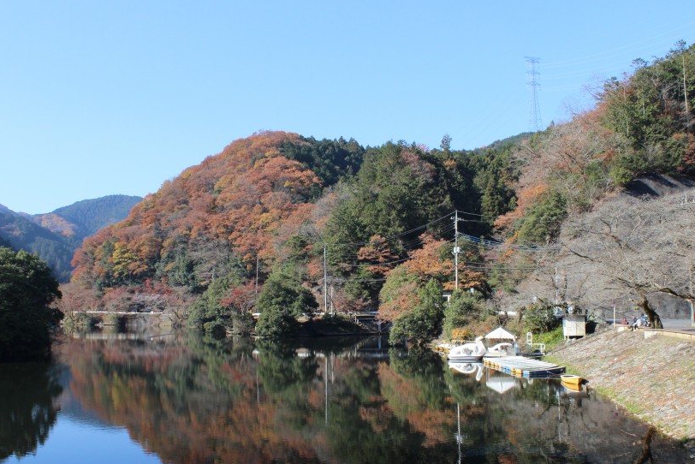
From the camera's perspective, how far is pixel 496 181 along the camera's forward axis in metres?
57.4

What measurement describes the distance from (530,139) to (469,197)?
7679 mm

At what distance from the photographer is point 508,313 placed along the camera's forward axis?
36432 millimetres

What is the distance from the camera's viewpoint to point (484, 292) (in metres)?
40.6

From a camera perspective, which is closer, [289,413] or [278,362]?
[289,413]

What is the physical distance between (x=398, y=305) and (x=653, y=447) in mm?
27975

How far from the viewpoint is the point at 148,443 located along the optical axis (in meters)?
17.0

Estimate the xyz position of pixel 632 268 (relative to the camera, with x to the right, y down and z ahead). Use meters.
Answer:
(9.73, 1.24, 21.81)

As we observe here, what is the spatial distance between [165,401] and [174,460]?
8.59m

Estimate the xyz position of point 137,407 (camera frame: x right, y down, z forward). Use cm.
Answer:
(-732, 610, 2248)

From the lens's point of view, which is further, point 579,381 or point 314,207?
point 314,207

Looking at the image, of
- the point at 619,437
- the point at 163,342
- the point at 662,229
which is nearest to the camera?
the point at 619,437

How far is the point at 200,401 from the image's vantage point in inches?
901

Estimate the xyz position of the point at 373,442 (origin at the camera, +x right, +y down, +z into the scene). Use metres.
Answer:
(0.65, 5.24, 15.98)

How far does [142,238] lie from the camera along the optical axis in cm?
6719

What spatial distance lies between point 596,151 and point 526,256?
10.1 m

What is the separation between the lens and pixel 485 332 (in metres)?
35.1

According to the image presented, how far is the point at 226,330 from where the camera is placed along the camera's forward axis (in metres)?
52.4

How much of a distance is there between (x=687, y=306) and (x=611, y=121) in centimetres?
1540

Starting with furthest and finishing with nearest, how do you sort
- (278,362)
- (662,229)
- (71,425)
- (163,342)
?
(163,342)
(278,362)
(662,229)
(71,425)

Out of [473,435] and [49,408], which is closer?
[473,435]

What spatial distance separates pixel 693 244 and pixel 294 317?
2988 cm

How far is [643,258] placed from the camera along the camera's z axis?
2414cm
